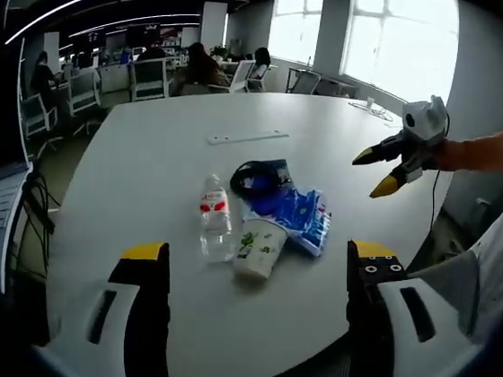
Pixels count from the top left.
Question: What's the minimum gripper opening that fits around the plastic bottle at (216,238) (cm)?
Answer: I'd estimate 4.5 cm.

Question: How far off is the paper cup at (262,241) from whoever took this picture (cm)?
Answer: Roughly 25.1 cm.

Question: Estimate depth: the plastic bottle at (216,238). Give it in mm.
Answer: The depth is 264 mm.

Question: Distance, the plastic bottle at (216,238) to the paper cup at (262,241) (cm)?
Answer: It comes to 7.1 cm.

